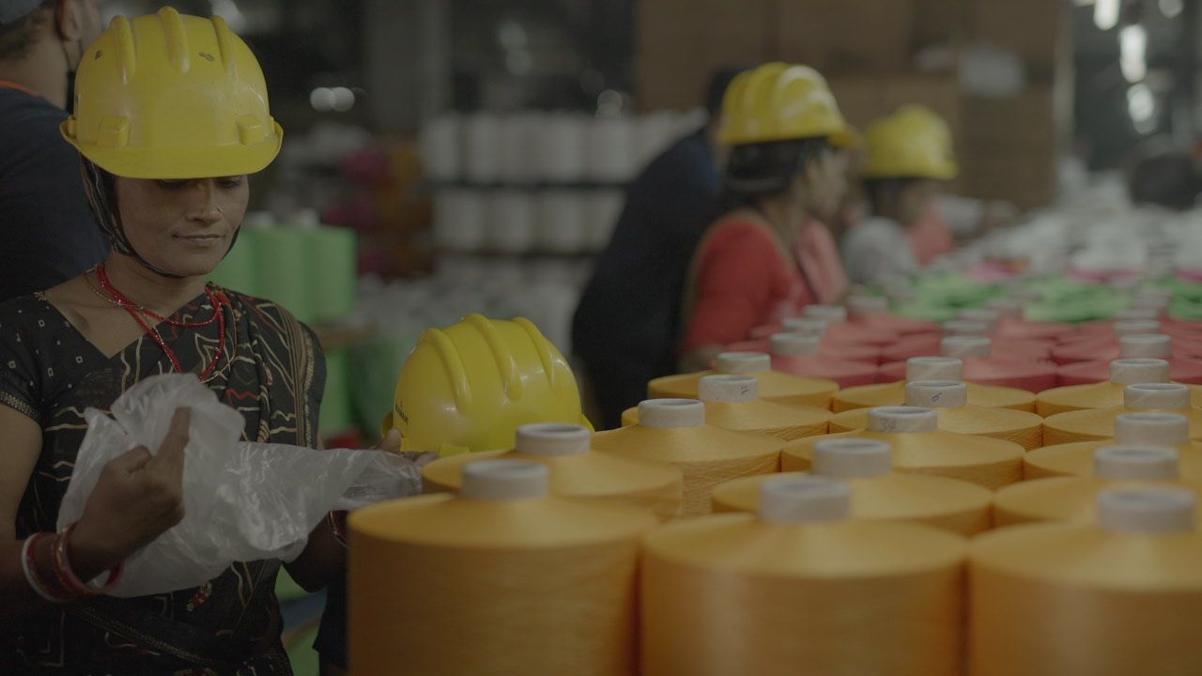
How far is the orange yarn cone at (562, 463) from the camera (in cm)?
133.8
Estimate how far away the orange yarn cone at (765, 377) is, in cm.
205.9
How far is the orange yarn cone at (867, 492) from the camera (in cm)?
123.4
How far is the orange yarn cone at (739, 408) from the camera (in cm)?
174.5
